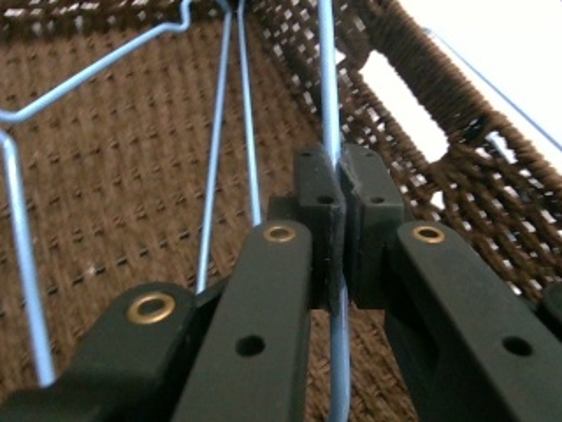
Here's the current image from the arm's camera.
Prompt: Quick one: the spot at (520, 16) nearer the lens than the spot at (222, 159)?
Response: no

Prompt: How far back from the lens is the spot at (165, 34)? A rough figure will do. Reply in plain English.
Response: That's 12 in.

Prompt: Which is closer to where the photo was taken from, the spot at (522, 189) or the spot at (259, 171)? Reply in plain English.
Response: Should be the spot at (522, 189).

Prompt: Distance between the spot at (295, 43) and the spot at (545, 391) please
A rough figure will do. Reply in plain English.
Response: 11 in

